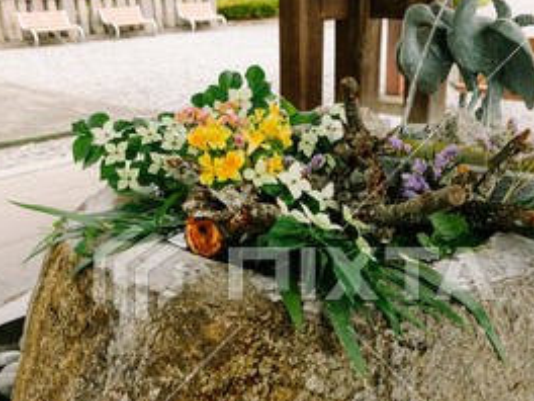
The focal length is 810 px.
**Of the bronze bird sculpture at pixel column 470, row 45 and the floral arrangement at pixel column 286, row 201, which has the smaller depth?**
The floral arrangement

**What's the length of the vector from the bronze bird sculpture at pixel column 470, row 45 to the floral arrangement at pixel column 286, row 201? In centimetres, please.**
59.7 centimetres

